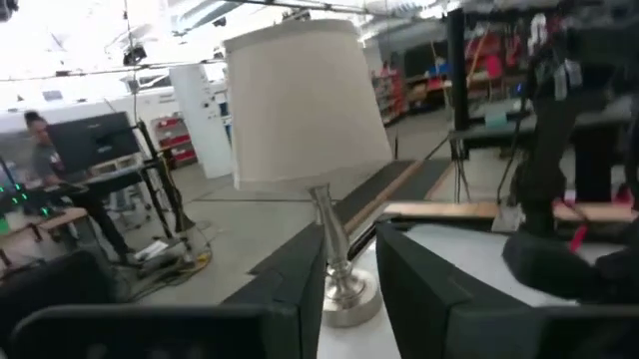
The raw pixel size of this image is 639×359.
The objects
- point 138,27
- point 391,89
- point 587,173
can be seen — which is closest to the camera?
point 587,173

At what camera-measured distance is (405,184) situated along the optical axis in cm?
358.9

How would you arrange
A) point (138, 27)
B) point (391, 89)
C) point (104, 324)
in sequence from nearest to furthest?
point (104, 324) → point (138, 27) → point (391, 89)

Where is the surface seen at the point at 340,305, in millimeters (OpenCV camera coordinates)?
(32, 214, 563)

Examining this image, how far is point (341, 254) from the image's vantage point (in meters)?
0.57

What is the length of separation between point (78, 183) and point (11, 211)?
0.47 metres

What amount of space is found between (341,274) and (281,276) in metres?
0.53

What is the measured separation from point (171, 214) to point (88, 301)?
138.7 centimetres

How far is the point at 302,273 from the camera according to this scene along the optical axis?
0.234 feet

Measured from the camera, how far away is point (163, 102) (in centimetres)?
512.3

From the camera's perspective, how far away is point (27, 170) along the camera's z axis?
2.79 metres

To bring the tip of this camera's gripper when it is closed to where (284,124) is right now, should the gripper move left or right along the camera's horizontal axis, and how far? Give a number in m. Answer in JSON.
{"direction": "left", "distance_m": 0.060}

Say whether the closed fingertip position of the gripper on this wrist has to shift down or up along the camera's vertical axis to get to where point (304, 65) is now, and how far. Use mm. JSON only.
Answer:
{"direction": "up", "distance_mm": 172}

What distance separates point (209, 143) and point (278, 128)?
5.15 metres

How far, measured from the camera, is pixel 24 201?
2526mm

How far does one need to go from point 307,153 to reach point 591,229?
55.7 cm

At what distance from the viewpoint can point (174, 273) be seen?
3.08m

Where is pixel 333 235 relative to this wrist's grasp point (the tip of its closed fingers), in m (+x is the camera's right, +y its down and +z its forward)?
(0.010, 0.072, 0.447)

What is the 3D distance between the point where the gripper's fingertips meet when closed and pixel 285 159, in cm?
32.4

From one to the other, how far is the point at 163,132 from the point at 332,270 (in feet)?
17.63

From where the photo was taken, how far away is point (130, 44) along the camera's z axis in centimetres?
466.2

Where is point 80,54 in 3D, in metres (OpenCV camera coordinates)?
(-3.296, -1.753, 4.351)

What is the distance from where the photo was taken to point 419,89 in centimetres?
537.6

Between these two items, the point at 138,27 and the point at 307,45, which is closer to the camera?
the point at 307,45

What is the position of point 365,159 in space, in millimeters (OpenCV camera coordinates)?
(61, -33, 452)

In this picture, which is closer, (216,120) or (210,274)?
(210,274)

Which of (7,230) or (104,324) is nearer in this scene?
(104,324)
